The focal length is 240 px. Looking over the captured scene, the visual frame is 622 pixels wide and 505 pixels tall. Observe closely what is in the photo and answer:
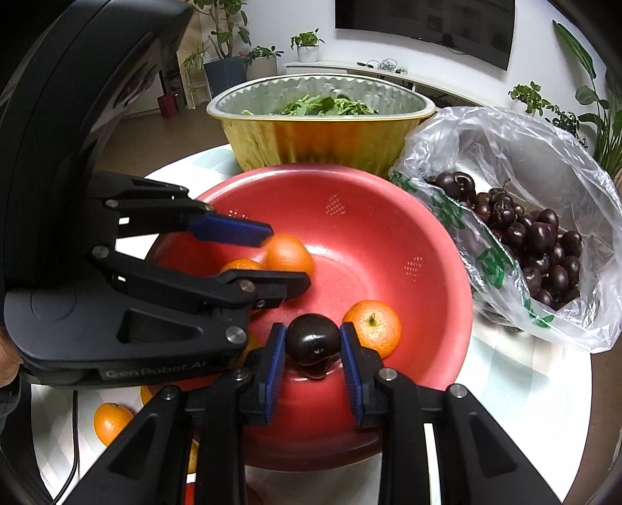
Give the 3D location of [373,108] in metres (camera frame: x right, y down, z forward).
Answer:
(0.090, -0.236, 0.283)

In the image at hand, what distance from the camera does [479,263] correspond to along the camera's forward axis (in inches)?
5.22

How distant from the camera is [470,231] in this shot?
0.135 m

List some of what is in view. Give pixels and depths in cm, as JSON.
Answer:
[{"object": "dark cherry", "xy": [313, 344], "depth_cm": 10.9}, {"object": "mandarin", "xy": [373, 326], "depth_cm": 13.0}]

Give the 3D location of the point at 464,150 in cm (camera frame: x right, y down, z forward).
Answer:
(16.1, -12.6, 19.0)

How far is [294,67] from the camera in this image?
1366 mm

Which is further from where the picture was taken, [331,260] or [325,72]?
[325,72]

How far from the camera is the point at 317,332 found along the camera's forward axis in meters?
0.111

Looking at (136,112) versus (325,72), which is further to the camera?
(136,112)

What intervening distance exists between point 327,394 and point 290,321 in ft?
0.188

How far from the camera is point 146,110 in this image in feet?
7.613

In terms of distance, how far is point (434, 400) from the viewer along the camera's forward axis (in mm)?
66

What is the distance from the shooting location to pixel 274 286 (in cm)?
11.2

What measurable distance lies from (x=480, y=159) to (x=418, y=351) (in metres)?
0.222

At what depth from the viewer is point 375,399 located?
0.068m

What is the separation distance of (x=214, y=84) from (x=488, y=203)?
8.265 ft

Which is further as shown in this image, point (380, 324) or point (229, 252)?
point (229, 252)

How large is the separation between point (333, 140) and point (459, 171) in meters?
0.153
